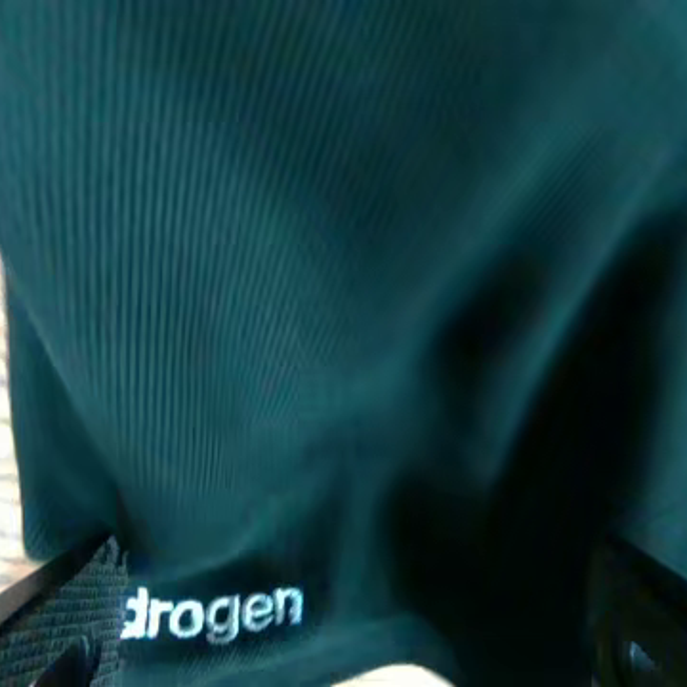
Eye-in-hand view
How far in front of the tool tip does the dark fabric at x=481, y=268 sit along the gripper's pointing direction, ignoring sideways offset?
The dark fabric at x=481, y=268 is 29 mm ahead.
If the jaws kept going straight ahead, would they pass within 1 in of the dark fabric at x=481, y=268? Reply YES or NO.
NO
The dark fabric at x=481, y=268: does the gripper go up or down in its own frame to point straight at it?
Go up.
